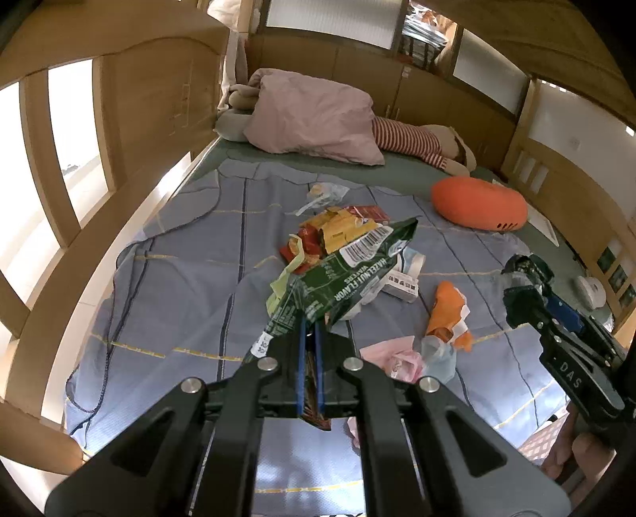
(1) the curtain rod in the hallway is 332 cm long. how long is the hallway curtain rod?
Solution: 332 cm
(2) Determine the additional camera distance of the orange wrapper @ (447, 314) over the green hazelnut wafer wrapper @ (350, 275).
Solution: About 0.194 meters.
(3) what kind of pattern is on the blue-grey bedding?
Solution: it has dark and yellow lines crossing it in a grid.
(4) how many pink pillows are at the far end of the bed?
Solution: just one
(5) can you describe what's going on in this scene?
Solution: a black gripper is holding a green wrapper over a bed with wooden rails. colourful wrappers and crumpled bits are piled on the blue-grey bedding, with a pillow and a striped soft item at the far end. a hand and part of another black device show at the right.
(6) What depth would a depth sensor at the camera report for point (118, 355)?
Solution: About 0.217 meters.
